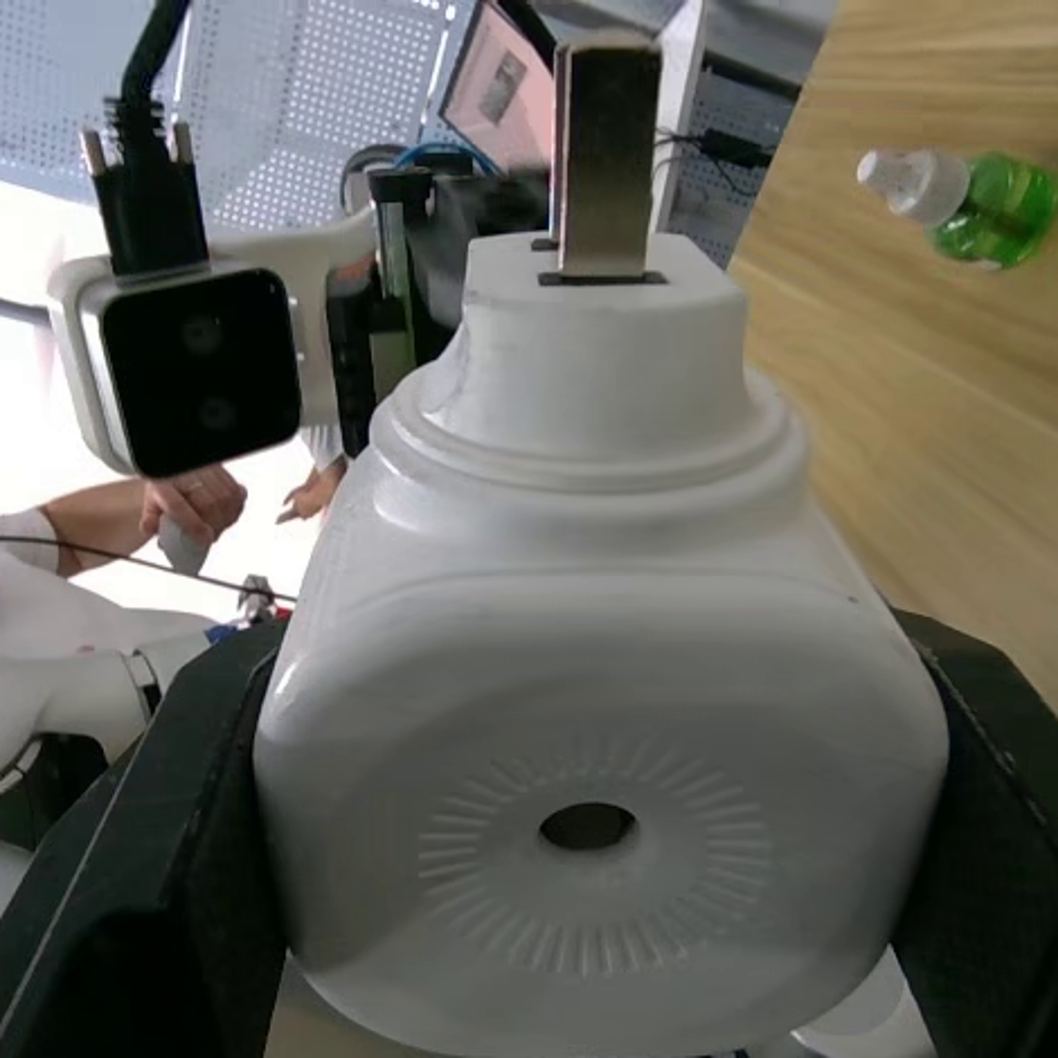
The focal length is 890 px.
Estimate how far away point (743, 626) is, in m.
0.064
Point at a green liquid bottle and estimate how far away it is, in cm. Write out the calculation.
Location: (982, 208)
Endpoints: (891, 206), (1055, 212)
Span in pixels = √((1055 - 891)² + (212 - 206)²) = 164 px
Physical span ≈ 6.7 cm
Distance from the camera = focal length · physical span / span in pixels = 890 · 6.7 / 164 = 36.4 cm
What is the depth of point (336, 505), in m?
0.086
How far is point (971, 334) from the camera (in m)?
0.395
